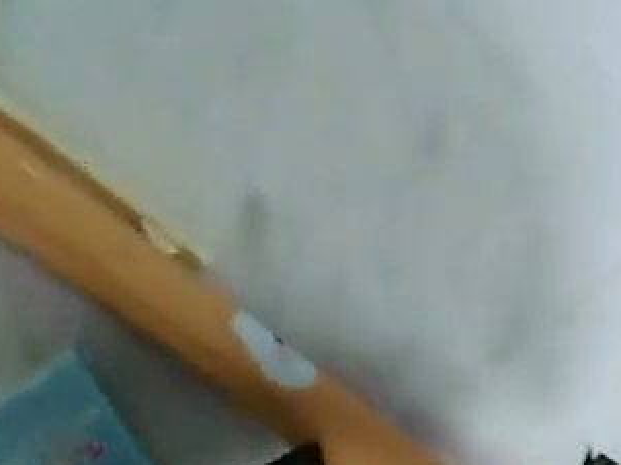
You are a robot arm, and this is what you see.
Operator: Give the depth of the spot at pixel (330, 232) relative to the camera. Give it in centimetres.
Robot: 15.5 centimetres
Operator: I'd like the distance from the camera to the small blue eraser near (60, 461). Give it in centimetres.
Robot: 13.4 centimetres
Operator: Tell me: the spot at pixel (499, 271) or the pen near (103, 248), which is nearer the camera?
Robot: The pen near (103, 248)
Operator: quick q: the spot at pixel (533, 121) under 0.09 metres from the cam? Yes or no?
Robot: No
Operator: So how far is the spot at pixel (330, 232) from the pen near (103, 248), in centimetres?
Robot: 3.8 centimetres
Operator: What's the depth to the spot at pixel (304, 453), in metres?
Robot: 0.142 metres
